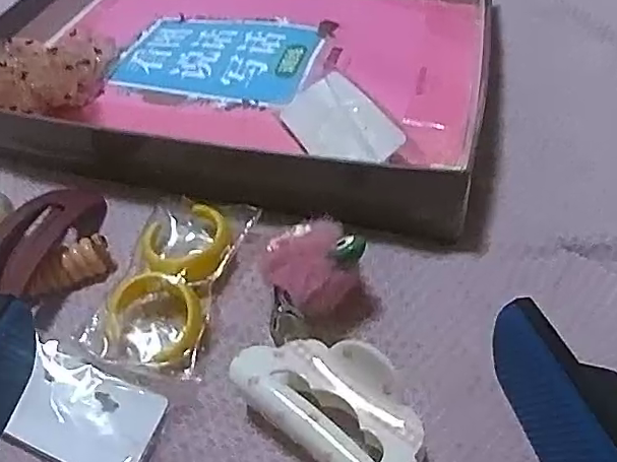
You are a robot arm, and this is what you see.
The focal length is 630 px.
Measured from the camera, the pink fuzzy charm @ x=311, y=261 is 22 cm away.
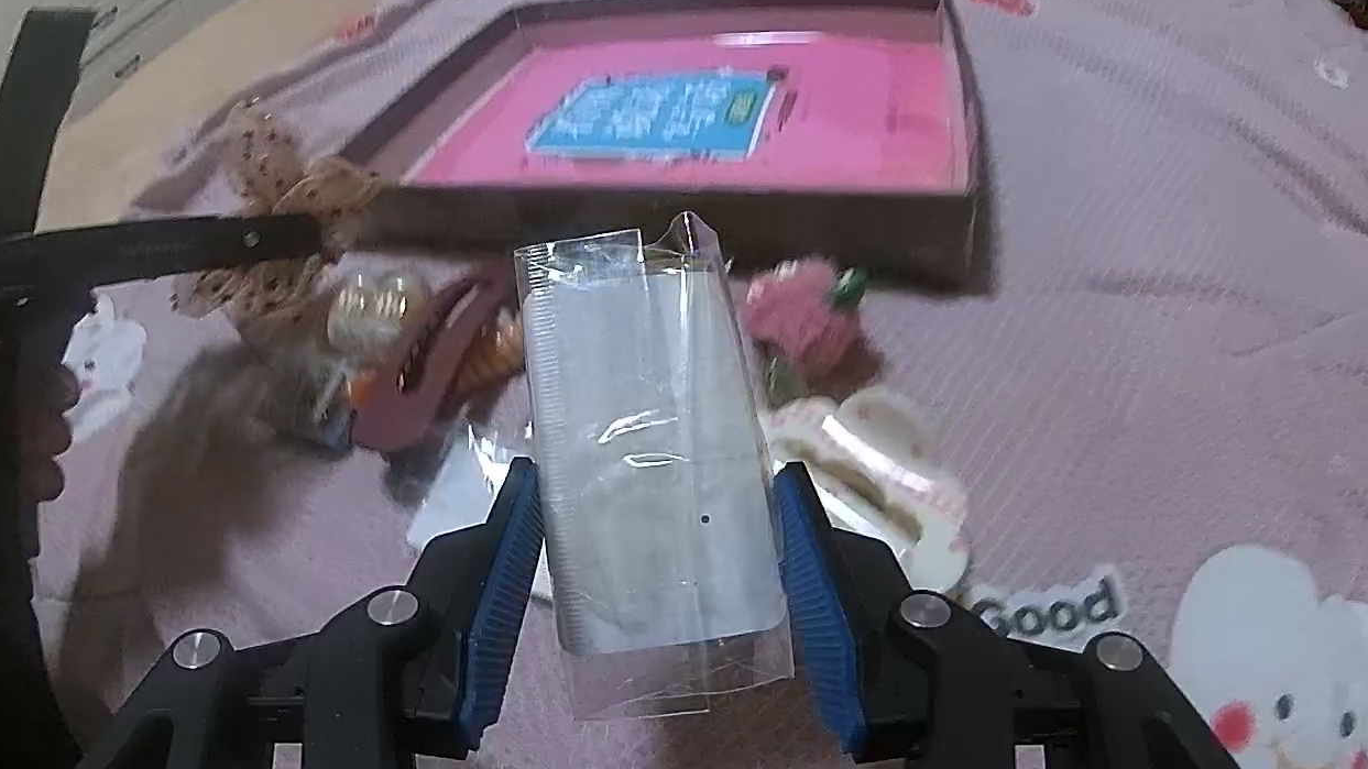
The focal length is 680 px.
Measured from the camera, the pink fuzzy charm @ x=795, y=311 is 20 cm away.
